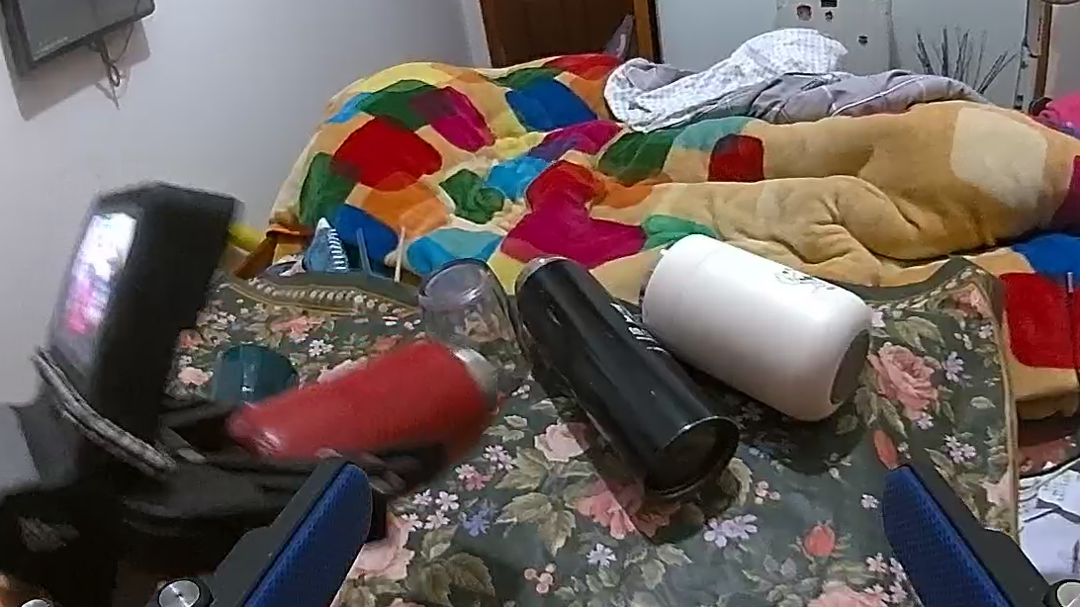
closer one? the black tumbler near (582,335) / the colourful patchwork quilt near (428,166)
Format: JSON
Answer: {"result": "black tumbler"}
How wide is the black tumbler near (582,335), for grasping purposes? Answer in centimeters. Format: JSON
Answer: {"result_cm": 6.0}
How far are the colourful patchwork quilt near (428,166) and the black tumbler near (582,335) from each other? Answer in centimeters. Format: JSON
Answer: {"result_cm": 61.7}
